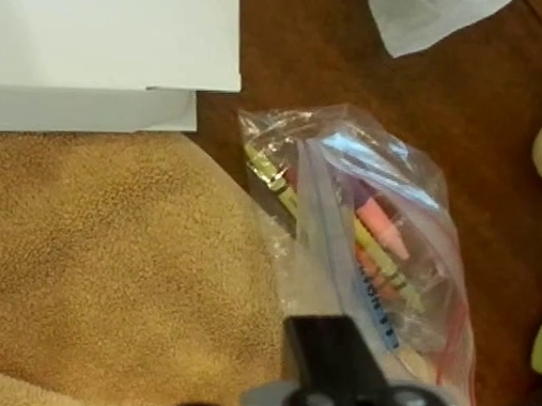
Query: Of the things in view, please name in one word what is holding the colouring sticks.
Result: Bag
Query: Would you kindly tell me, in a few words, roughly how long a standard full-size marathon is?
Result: About 42 kilometres
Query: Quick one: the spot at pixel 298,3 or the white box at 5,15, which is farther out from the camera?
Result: the spot at pixel 298,3
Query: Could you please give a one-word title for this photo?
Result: Crayons
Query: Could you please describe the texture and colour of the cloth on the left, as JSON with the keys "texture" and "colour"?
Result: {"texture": "fluffy", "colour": "tan"}
